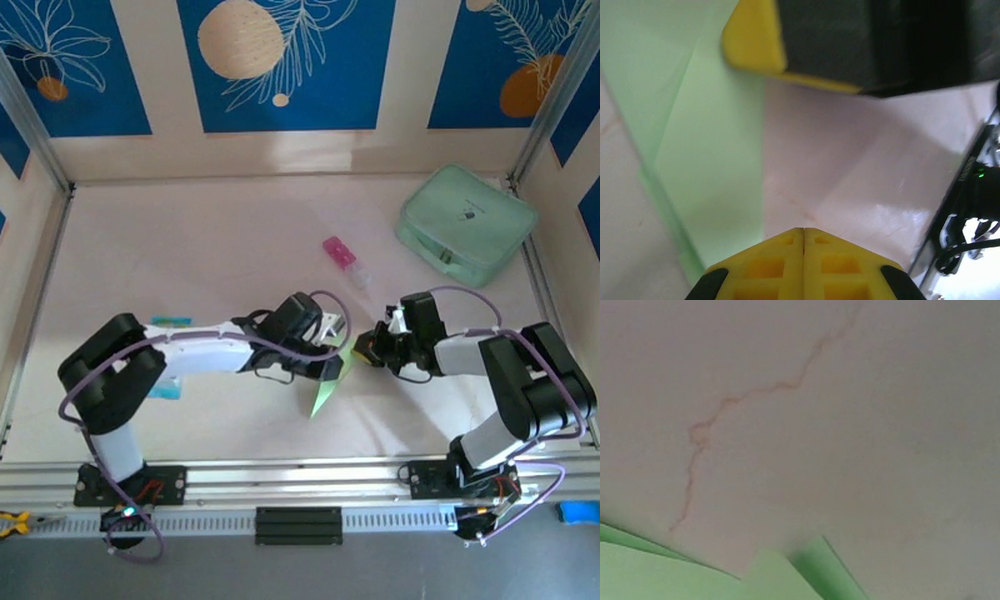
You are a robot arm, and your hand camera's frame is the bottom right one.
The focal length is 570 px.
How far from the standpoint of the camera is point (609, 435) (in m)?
0.098

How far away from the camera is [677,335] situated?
78mm

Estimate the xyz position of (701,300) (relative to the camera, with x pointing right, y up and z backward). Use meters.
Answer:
(-0.013, 0.019, -0.073)

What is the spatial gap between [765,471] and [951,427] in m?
0.026

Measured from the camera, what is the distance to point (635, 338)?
8.5cm

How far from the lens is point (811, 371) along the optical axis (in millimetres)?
63

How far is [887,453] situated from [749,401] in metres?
0.020

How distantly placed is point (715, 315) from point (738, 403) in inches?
0.44

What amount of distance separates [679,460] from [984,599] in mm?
48

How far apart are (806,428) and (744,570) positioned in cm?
2.6

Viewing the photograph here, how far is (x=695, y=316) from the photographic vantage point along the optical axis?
74 mm

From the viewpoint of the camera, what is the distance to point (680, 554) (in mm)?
92

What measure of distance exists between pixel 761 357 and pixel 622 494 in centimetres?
4.7

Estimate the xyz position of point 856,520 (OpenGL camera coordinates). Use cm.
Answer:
(0.6, -0.8, -6.4)

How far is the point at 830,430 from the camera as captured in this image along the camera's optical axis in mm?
63

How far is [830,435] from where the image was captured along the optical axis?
0.064 metres

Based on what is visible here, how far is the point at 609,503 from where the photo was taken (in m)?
0.106

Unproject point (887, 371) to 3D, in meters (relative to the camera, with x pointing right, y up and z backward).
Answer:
(0.008, 0.007, -0.057)
